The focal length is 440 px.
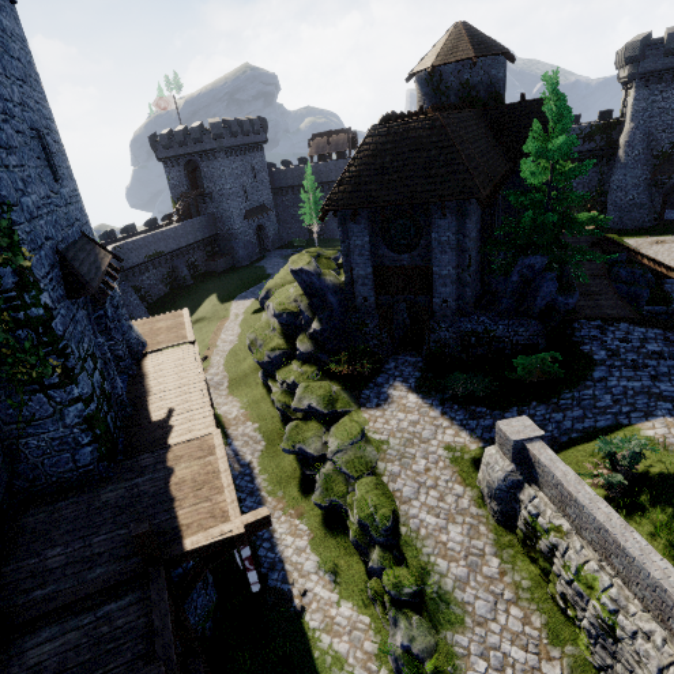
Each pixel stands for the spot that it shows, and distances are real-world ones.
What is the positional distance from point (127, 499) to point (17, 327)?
486 cm

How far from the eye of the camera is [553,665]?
11.3m

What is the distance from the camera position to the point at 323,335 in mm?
21854

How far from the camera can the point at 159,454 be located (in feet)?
39.1

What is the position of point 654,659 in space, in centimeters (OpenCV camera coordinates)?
(625, 642, 918)

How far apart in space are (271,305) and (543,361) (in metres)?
14.9

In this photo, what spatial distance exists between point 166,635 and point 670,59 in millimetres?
56351

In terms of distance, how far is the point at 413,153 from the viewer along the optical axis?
751 inches

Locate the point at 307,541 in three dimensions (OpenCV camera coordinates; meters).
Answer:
(-1.16, 7.54, 15.93)

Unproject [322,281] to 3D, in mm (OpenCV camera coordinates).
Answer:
(-865, -2891, 22686)

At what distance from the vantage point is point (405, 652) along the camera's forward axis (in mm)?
11727

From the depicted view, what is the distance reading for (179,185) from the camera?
56.1m

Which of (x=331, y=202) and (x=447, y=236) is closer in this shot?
(x=447, y=236)

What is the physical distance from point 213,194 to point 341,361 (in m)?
42.0

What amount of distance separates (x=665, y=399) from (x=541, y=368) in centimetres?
388

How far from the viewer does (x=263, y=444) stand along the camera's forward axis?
21190 millimetres

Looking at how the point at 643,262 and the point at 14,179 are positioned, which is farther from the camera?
the point at 643,262

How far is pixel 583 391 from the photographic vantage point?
641 inches

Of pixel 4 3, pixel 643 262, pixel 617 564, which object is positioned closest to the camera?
pixel 617 564

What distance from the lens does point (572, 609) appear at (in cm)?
1139

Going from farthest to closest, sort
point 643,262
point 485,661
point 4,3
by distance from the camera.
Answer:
point 643,262 → point 4,3 → point 485,661

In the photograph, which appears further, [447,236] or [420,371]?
[420,371]

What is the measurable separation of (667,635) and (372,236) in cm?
1640
